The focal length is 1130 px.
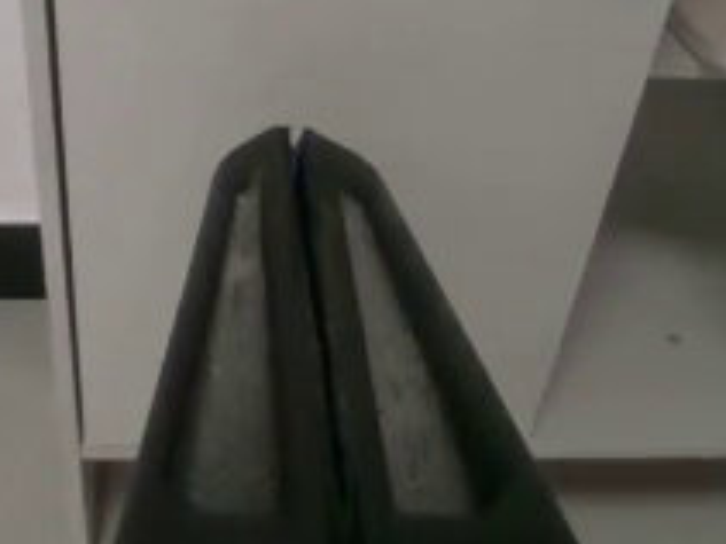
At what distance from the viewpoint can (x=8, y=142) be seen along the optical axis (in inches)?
31.62

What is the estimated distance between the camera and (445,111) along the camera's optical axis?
1.659ft

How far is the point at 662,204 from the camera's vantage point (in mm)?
861

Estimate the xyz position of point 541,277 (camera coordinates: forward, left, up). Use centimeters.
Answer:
(58.9, -8.6, -0.2)

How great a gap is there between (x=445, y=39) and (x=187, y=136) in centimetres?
11.7

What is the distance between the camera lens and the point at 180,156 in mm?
493

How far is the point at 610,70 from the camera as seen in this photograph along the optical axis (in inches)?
19.90

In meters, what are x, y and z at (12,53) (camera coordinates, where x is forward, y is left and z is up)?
(0.757, 0.245, 0.152)

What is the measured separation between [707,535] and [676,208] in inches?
9.02

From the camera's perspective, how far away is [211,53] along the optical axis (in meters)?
0.46

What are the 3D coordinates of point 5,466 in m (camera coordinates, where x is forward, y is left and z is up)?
(0.794, 0.259, -0.140)

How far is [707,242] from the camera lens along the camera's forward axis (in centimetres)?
84.0

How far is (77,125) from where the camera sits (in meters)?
0.47

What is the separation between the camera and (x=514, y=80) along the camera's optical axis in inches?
19.73
